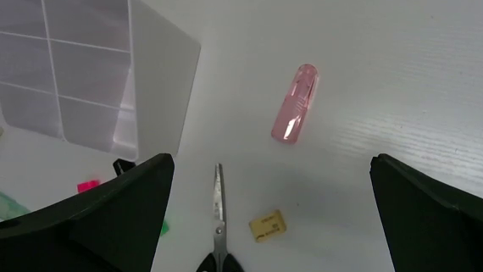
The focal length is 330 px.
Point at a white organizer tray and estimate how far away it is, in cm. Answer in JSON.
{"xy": [97, 69], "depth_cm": 36.4}
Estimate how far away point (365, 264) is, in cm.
31.3
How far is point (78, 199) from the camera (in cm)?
9.3
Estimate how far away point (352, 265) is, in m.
0.317
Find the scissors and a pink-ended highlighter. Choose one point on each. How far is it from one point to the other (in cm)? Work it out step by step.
Scissors: at (221, 264), depth ≈ 35.2 cm
Pink-ended highlighter: at (286, 128), depth ≈ 34.1 cm
Gap in the image plane ≈ 16.1 cm
Depth gap = 35.2 - 34.1 = 1.1 cm
Distance = √(gap in the image plane² + depth gap²) = √(16.1² + 1.1²) = 16.1 cm
